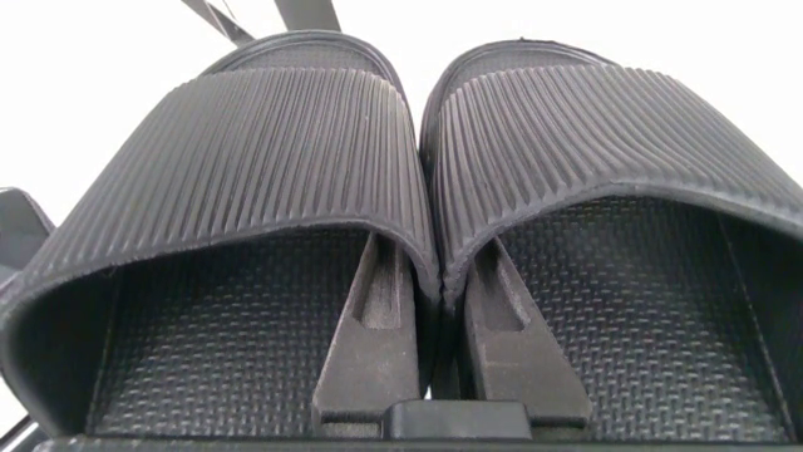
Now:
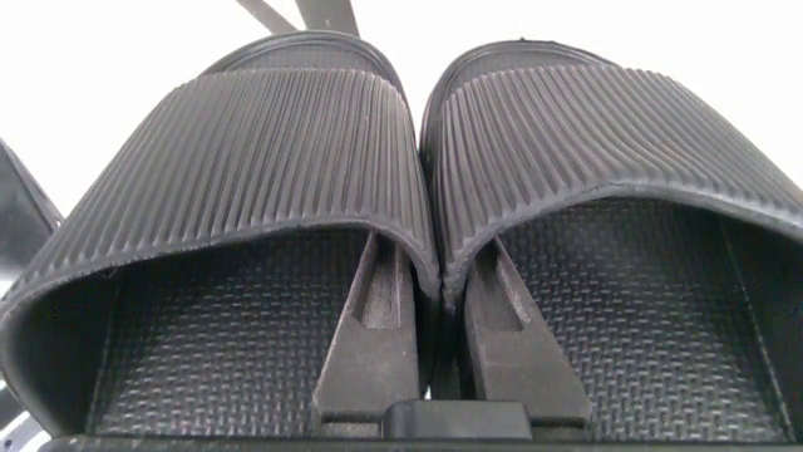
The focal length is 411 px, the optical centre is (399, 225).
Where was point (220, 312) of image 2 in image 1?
moved
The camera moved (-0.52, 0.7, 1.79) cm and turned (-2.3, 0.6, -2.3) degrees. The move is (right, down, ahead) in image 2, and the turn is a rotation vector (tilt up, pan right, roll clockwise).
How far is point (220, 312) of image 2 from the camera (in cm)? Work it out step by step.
In image 1: it moved, so can't triangulate
Depth by eye ≈ 11.0 cm
